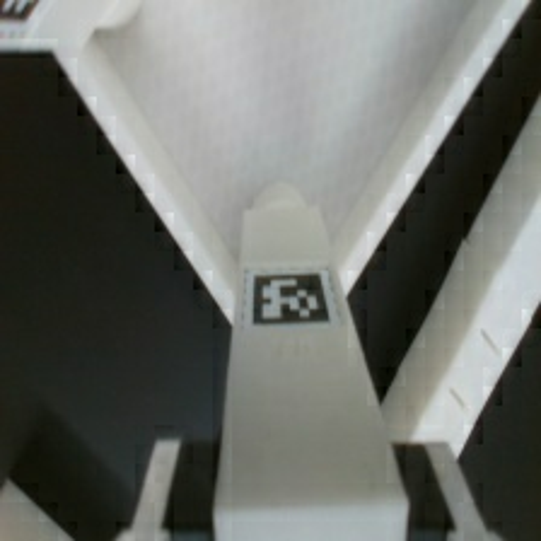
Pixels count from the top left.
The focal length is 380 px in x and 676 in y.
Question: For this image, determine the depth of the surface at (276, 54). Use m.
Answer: 0.172

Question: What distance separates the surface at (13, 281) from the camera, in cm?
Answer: 19.0

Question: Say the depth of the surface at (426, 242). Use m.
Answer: 0.188

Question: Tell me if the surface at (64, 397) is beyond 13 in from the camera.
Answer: no

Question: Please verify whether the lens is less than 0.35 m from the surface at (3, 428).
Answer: yes

